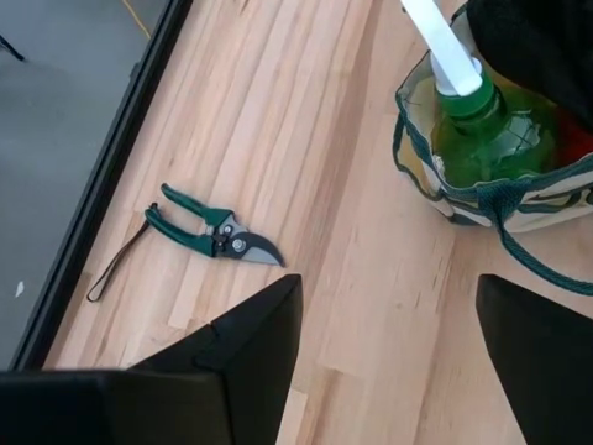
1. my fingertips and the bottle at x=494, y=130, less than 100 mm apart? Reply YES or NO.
NO
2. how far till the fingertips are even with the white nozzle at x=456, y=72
roughly 120 mm
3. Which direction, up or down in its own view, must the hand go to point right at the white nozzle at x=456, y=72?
up
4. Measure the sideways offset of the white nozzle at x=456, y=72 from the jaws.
right 40 mm
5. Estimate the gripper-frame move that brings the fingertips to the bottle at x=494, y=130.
right 75 mm / up 26 mm / forward 158 mm
